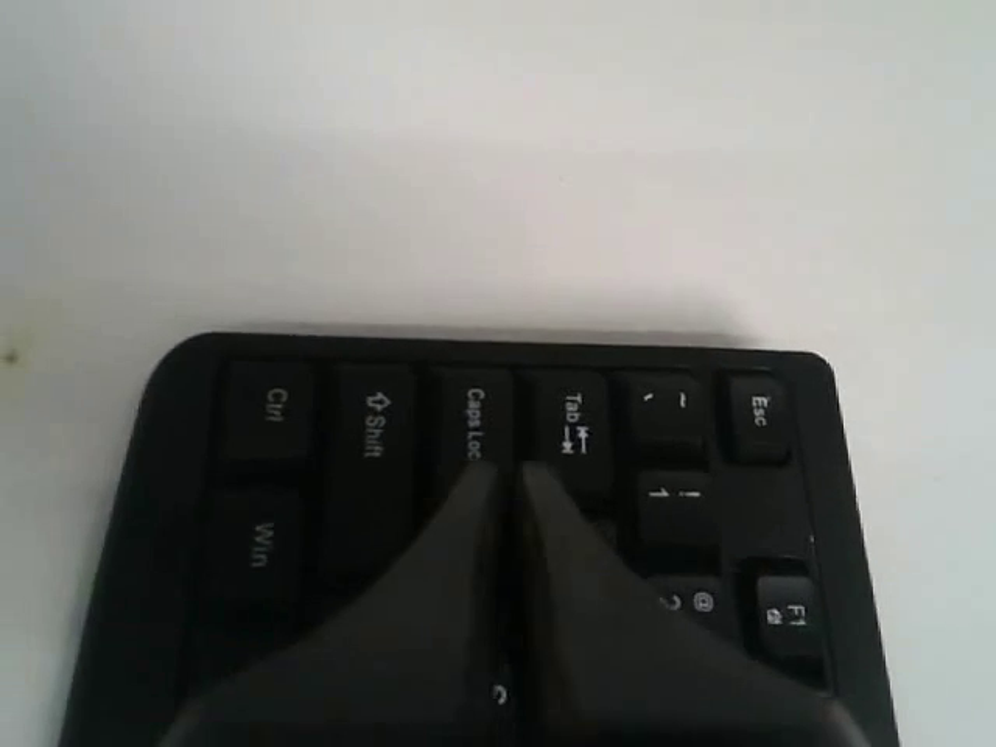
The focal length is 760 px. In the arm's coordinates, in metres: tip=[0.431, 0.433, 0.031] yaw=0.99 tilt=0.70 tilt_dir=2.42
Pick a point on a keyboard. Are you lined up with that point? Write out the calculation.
Keyboard: pixel (298, 413)
Spot straight below the gripper: (476, 567)
Offset right in the image ≈ -0.036 m
Offset up in the image ≈ 0.026 m
Image right, in the arm's axes = (cos(yaw), sin(yaw)) = (cos(0.99), sin(0.99)) = (0.549, 0.836)
Image up, in the arm's axes = (-sin(yaw), cos(yaw)) = (-0.836, 0.549)
Move = offset right × image right + offset up × image up = -0.036 × (0.549, 0.836) + 0.026 × (-0.836, 0.549) = (-0.041, -0.016) m
Goal = tip + move = (0.431, 0.433) + (-0.041, -0.016) = (0.390, 0.417) m
Distance to move = √((-0.041)² + (-0.016)²) = 0.044 m
Lined up (within 0.02 m)? 0.044 ≥ 0.02, so no
